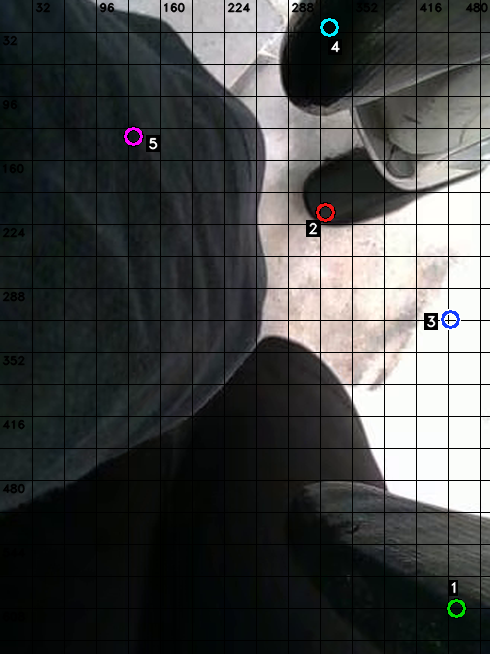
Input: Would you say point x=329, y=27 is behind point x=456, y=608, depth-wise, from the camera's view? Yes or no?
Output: Yes
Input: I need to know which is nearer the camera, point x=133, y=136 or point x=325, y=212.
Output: Point x=133, y=136
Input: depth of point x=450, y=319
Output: About 62.5 centimetres
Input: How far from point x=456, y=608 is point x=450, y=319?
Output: About 60.0 centimetres
